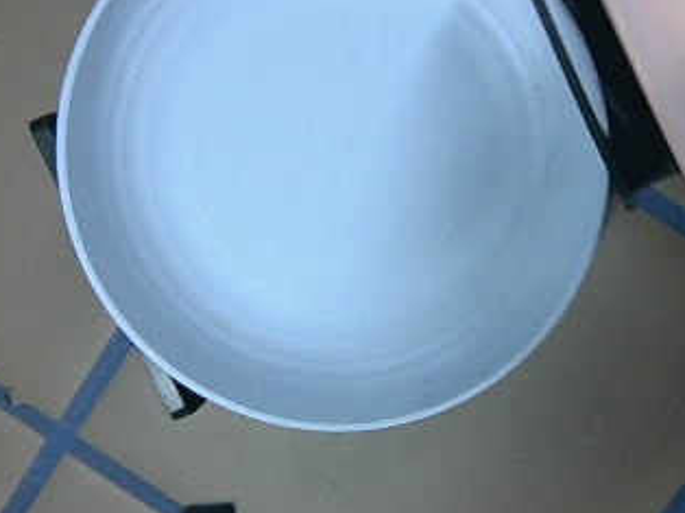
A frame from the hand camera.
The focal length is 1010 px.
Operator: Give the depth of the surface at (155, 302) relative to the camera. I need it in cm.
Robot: approximately 38.3 cm
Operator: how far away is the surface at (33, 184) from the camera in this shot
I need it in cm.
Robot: approximately 46.3 cm
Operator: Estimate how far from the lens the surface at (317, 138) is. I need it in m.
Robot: approximately 0.405 m
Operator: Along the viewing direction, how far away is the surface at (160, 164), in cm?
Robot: approximately 39.4 cm
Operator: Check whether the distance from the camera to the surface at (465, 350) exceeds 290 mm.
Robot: yes
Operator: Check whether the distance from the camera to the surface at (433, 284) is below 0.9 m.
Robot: yes
